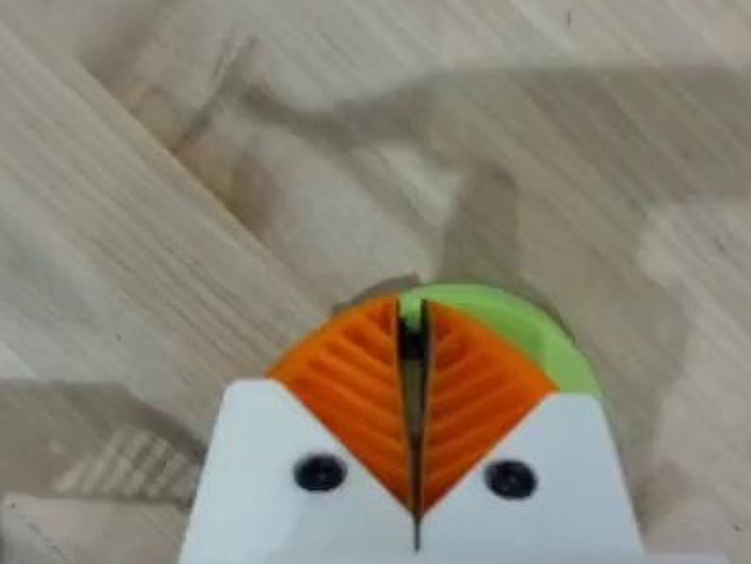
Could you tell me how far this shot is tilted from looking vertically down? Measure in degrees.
12°

